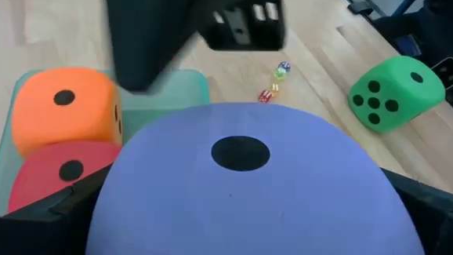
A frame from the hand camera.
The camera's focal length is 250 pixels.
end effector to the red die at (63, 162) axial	66 millimetres
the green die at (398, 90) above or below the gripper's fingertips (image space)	above
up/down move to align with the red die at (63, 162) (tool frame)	down by 39 millimetres
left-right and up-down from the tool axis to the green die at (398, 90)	right by 224 millimetres / down by 22 millimetres
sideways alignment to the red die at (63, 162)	left by 119 millimetres
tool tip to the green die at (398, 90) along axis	212 millimetres
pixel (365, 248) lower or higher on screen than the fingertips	lower
